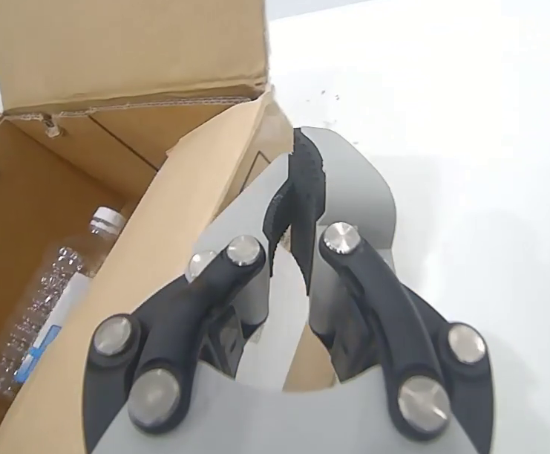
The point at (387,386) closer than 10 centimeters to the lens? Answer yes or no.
yes

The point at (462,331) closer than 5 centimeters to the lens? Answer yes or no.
no

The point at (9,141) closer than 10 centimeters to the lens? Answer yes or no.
no

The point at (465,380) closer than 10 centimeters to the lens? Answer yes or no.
yes

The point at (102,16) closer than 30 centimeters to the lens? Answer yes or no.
yes

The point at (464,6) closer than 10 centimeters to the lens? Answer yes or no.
no

